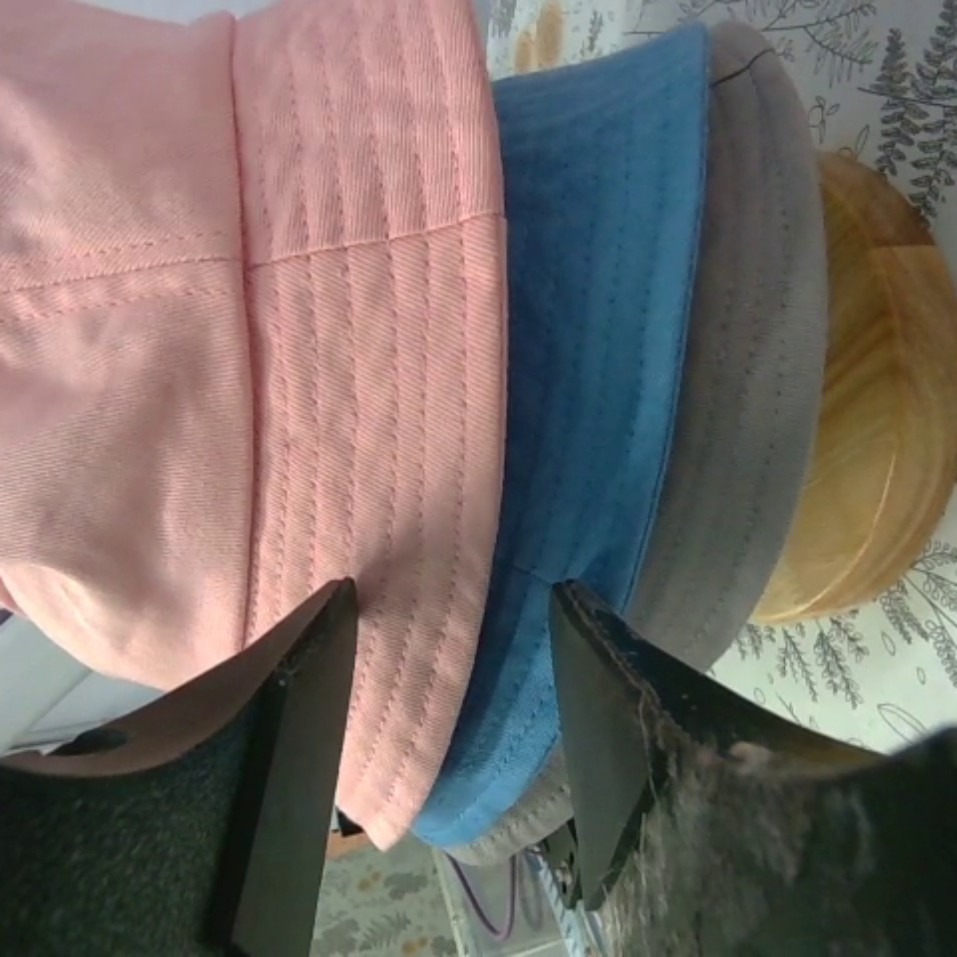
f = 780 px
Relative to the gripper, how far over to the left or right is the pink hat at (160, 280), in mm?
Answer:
For the pink hat at (160, 280): 54 millimeters left.
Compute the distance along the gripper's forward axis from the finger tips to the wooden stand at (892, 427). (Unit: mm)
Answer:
57 millimeters forward.
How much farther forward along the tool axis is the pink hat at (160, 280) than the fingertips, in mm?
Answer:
39 millimeters forward.
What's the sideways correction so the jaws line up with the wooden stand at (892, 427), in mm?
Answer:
About 111 millimeters right.
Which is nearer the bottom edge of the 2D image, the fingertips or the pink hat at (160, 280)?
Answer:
The fingertips are nearer the bottom of the 2D image than the pink hat at (160, 280).
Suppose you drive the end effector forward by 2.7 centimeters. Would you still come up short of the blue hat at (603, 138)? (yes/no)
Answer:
yes
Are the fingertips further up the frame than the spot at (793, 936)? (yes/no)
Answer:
Yes.
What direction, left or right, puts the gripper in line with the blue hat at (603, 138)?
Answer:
For the blue hat at (603, 138), it's right.
